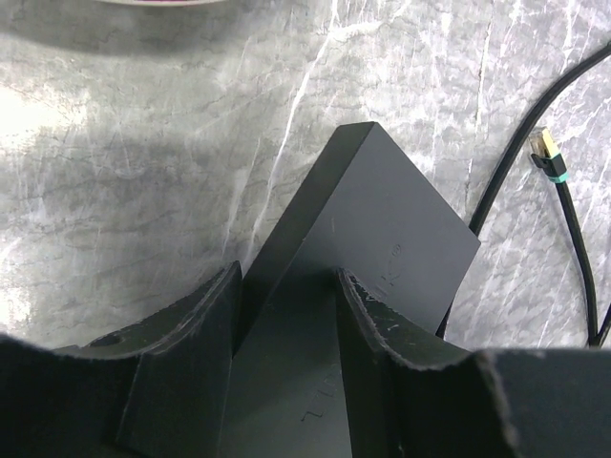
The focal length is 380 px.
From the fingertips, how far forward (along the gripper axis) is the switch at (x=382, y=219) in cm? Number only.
2.3
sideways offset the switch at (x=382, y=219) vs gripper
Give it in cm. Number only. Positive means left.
-3.9
